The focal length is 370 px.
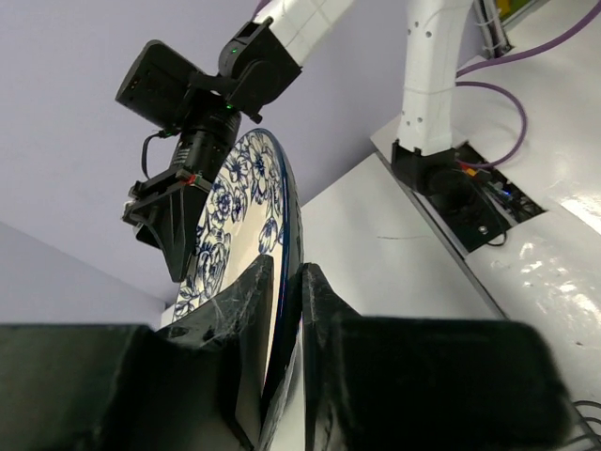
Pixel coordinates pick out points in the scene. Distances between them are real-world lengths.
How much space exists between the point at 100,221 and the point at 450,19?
0.77 meters

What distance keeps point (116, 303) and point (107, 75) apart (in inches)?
20.89

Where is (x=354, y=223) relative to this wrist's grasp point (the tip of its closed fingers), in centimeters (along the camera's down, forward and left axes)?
(-2.8, 57.8, -11.2)

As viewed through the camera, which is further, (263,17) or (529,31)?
(529,31)

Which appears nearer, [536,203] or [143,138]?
[536,203]

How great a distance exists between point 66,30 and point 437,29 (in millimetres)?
561

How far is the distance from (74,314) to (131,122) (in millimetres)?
430

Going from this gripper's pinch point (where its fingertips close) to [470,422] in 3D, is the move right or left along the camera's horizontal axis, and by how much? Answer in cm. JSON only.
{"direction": "right", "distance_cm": 2.0}

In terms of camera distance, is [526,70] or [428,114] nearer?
[428,114]

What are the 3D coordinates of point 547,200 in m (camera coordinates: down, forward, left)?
(-0.040, 0.517, -0.349)

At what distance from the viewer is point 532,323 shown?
0.44 metres

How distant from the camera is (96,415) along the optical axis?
0.03 metres

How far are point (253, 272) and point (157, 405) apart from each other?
0.282 feet

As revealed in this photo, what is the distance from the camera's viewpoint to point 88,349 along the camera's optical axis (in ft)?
0.11

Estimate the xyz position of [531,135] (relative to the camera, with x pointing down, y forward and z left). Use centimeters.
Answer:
(-15.0, 58.9, -37.2)

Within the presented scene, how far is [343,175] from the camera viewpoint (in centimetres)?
88.2

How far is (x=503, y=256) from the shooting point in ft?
1.66

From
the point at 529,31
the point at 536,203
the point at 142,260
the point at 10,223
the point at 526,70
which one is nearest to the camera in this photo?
the point at 536,203

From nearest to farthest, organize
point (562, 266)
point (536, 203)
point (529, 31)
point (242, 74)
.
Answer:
1. point (242, 74)
2. point (562, 266)
3. point (536, 203)
4. point (529, 31)

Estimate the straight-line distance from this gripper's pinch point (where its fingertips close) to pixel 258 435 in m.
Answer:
0.06

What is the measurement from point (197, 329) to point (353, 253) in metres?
0.62

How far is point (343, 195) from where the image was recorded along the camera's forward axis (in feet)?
2.60

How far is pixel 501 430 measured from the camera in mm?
29

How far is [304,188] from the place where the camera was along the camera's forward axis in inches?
34.66

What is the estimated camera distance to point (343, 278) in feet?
2.19

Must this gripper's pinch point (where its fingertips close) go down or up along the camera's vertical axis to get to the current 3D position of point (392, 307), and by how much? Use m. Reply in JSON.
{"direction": "down", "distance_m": 0.106}

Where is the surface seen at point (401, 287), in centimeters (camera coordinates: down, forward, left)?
(9.3, 58.3, -16.0)
